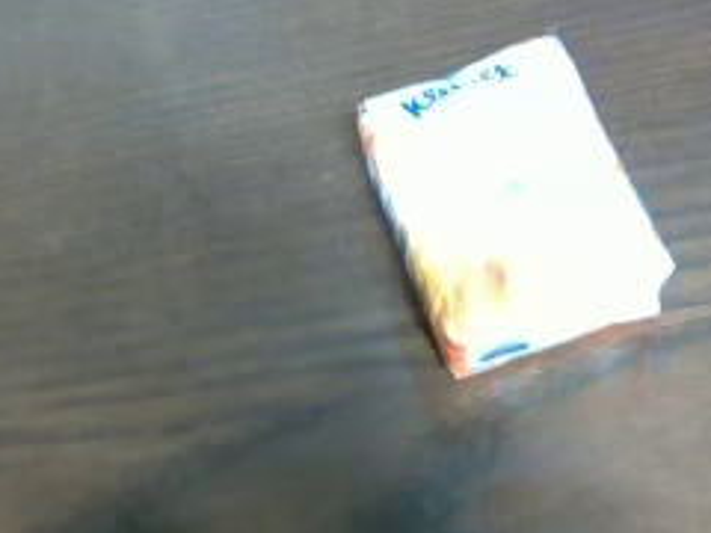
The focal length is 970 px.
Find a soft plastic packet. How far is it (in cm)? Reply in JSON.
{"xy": [543, 265], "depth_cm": 22.4}
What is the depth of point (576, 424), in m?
0.233
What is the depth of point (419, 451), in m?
0.237
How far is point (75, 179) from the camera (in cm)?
28.2
